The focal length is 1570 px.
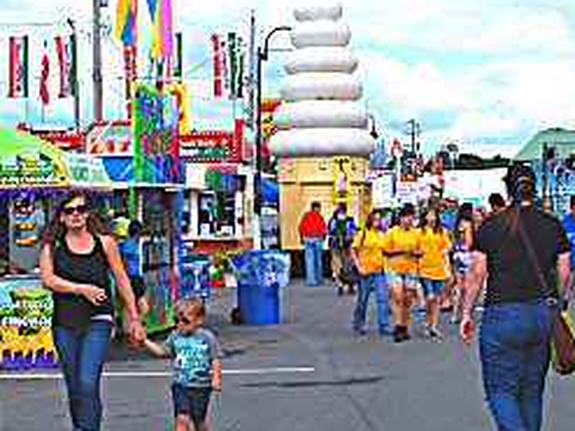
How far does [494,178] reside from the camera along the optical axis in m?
73.7

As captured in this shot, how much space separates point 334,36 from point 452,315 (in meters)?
19.3

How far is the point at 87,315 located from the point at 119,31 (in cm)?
1581

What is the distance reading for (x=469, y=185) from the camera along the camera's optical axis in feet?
246

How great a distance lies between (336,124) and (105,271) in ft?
104

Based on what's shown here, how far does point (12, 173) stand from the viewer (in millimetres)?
16948

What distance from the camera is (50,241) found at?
968 centimetres

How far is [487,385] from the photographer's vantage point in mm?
8709

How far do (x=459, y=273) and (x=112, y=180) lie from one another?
5.45 metres

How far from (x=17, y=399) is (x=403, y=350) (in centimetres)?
533

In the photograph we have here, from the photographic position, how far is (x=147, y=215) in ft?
65.0

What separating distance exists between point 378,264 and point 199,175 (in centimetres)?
2091

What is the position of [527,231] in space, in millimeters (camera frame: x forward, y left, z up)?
(8823, -1351, -92)

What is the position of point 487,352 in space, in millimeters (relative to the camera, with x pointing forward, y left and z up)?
(8723, -1113, -764)

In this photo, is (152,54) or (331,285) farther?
(331,285)

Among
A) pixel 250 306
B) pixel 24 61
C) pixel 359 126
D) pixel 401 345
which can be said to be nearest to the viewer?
pixel 401 345

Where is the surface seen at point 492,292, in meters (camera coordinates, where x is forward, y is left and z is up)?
(8.82, -1.15, -0.43)

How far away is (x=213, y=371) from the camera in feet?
32.3

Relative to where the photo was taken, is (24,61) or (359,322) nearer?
(359,322)

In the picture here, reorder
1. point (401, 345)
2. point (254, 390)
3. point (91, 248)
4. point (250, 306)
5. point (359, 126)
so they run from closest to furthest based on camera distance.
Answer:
point (91, 248) → point (254, 390) → point (401, 345) → point (250, 306) → point (359, 126)

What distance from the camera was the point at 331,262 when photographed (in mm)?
37035

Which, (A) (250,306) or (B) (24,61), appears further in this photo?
(B) (24,61)

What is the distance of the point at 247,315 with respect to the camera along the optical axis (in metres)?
22.6
